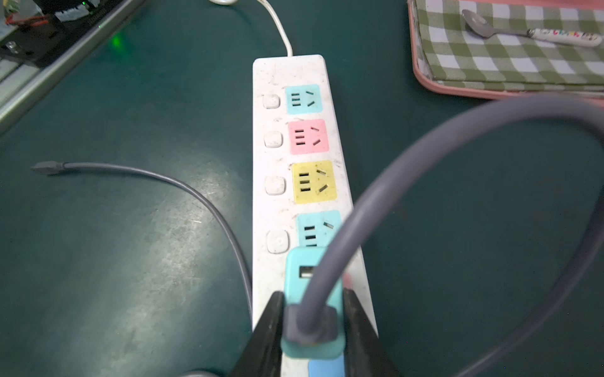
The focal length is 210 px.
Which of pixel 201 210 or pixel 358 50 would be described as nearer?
pixel 201 210

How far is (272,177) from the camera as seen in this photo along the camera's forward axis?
0.555 ft

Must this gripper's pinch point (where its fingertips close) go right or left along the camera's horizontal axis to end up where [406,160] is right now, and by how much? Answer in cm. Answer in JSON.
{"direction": "right", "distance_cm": 2.3}

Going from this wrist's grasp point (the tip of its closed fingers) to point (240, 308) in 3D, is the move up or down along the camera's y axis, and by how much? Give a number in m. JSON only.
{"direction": "down", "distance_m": 0.039}

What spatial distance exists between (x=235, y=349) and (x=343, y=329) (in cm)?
12.3

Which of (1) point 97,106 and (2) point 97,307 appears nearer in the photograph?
(2) point 97,307

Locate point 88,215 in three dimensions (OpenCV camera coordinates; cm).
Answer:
(-20.0, 2.6, 19.1)

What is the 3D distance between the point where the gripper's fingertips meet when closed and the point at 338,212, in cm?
7.4

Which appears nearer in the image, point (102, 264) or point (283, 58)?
point (102, 264)

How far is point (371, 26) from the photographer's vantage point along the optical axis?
31.9cm

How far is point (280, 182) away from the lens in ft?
0.55

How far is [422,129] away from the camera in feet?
0.79

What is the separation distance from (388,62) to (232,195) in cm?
25.7

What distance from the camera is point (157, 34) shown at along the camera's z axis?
0.30 meters

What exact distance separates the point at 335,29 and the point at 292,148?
23.0cm

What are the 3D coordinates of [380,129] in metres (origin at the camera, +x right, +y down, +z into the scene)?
(0.080, -0.057, 0.239)

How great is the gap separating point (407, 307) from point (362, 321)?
0.410 ft

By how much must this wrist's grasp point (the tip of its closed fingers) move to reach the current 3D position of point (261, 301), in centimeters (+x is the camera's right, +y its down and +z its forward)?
(-3.1, 1.9, 3.9)

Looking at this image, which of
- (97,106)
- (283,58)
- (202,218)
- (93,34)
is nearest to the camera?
(202,218)

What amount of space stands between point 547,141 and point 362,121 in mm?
213

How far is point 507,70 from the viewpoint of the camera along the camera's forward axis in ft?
0.89

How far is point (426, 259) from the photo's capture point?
0.18 meters

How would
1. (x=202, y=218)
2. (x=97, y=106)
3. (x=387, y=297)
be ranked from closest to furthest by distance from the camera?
(x=387, y=297) → (x=202, y=218) → (x=97, y=106)

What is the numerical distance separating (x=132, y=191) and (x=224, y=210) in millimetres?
92

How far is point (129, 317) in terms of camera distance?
0.16 metres

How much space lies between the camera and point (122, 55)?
0.28 meters

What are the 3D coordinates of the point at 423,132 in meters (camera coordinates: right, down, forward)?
(0.128, -0.055, 0.240)
